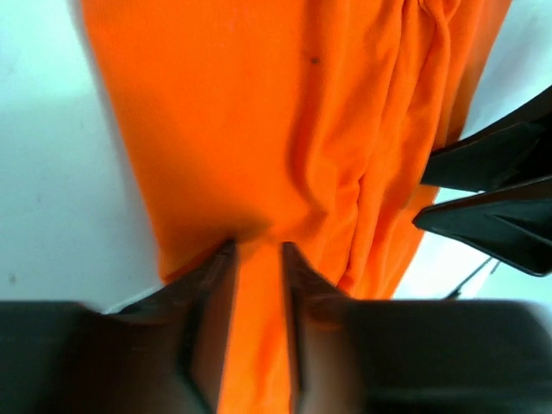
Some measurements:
Give me the depth of the surface at (x=260, y=83).
=> 11.1 centimetres
Please tell me the depth of the surface at (x=150, y=185) as seen from the camera.
=> 10.7 centimetres
Which of the surface at (x=106, y=82) and the surface at (x=549, y=114) is at the greater distance from the camera?
=> the surface at (x=549, y=114)
The surface at (x=348, y=34) is how far from the camera?
=> 12.2 centimetres
